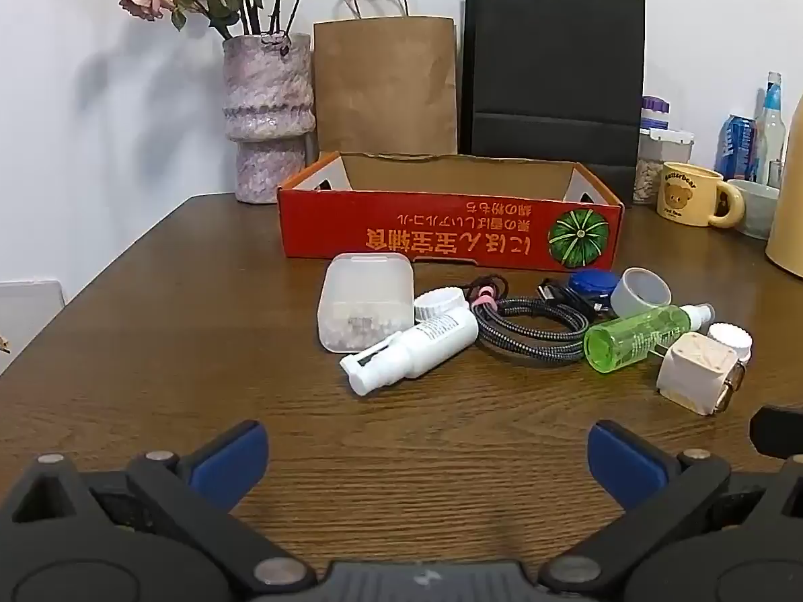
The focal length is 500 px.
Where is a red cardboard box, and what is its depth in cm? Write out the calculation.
Pixel: (451, 235)
Edges: (278, 200), (620, 219)
Apparent span = sqrt((620 - 278)^2 + (219 - 200)^2) = 343 px
Physical span ≈ 32.7 cm
Distance = focal length * physical span / apparent span = 500 * 32.7 / 343 = 47.7 cm
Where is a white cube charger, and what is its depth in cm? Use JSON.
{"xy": [699, 373], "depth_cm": 27.0}
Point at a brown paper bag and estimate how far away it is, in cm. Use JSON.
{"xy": [384, 89], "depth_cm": 66.9}
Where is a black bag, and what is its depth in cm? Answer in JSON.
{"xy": [552, 79], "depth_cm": 63.4}
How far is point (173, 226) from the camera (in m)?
0.598
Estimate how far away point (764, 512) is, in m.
0.063
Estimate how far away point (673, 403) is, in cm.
28.6
